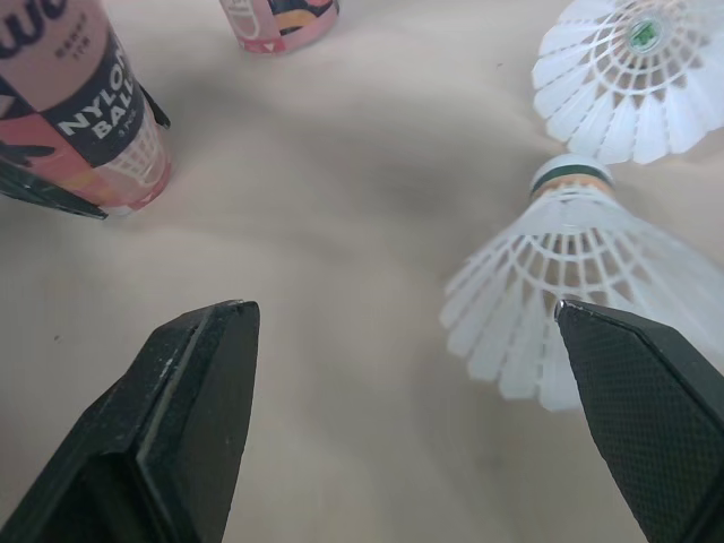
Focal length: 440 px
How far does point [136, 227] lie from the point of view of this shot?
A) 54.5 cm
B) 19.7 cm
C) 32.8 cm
B) 19.7 cm

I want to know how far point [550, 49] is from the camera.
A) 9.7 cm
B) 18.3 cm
B) 18.3 cm

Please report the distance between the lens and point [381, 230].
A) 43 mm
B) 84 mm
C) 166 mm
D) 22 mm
C) 166 mm

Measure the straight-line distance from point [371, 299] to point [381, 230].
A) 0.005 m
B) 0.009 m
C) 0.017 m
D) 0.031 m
D) 0.031 m

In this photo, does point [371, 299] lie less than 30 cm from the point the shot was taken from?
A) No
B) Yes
B) Yes

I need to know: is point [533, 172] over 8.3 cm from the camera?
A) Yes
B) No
A) Yes

